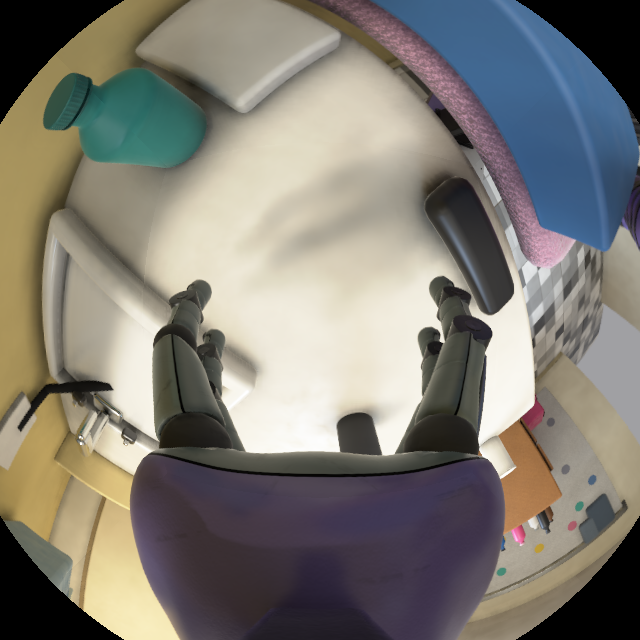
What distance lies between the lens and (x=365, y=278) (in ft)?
0.722

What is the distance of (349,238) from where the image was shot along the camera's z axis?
19.9 cm

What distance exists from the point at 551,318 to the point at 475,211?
2.486 m

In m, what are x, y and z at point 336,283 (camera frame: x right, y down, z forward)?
(0.016, -0.036, 0.221)

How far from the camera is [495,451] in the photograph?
437 millimetres

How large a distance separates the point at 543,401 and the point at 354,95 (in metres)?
3.226

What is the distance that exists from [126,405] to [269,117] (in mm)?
492

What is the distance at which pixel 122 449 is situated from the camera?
1.372ft

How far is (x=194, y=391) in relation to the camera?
0.051 metres

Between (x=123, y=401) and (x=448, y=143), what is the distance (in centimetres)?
60.9

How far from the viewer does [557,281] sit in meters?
1.196

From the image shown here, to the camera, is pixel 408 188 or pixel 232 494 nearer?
pixel 232 494

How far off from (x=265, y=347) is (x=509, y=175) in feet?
1.033

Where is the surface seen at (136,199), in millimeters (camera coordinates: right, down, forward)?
(-189, -124, 155)

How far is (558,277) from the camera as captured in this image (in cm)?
117.7

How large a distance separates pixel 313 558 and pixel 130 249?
28.6 centimetres

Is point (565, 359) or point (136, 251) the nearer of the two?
point (136, 251)

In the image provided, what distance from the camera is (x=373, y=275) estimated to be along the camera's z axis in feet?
0.718

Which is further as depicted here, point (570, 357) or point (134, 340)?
point (570, 357)

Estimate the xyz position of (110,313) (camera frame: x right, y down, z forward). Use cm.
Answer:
(-27.3, -0.8, 20.5)

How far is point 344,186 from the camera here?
175mm

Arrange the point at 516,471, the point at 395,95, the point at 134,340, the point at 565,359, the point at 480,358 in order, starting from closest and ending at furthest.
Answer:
the point at 480,358 < the point at 395,95 < the point at 134,340 < the point at 516,471 < the point at 565,359

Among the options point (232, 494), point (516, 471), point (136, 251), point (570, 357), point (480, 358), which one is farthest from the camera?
point (570, 357)
